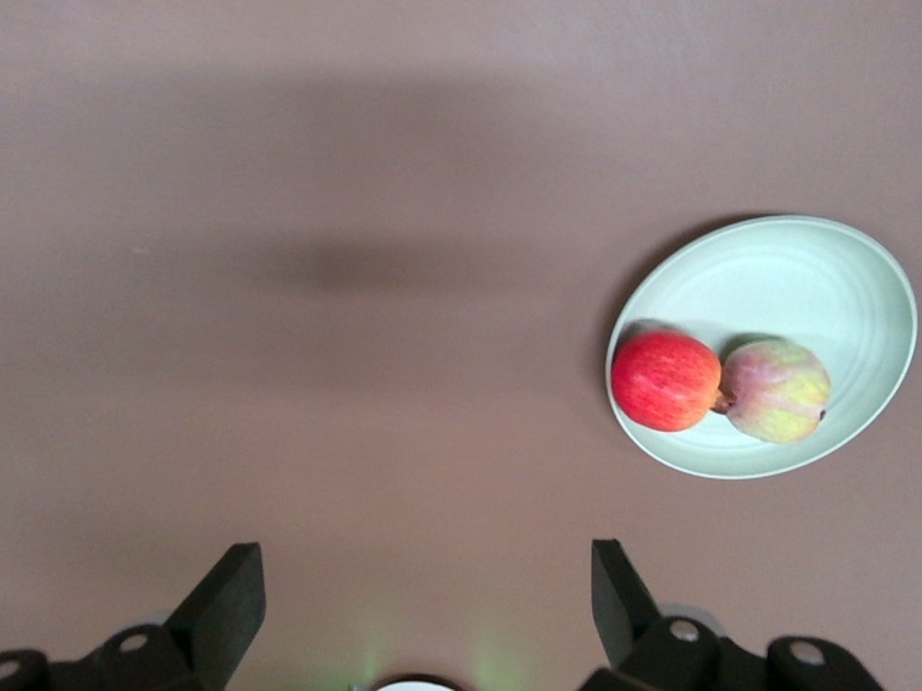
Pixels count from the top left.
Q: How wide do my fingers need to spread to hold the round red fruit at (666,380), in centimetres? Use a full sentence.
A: In reality, the round red fruit at (666,380) is 7.6cm wide.
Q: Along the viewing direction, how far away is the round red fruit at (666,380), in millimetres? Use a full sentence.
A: The round red fruit at (666,380) lies at roughly 392mm from the camera.
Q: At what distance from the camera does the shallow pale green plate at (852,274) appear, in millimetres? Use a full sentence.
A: Seen from the camera, the shallow pale green plate at (852,274) lies at a depth of 413mm.
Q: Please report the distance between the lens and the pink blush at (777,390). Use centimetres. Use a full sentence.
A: Along the camera's viewing axis, the pink blush at (777,390) is 39.1cm out.
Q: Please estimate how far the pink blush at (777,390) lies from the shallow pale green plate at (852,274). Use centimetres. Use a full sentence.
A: In the real scene, the pink blush at (777,390) and the shallow pale green plate at (852,274) are separated by 11.2cm, point to point.
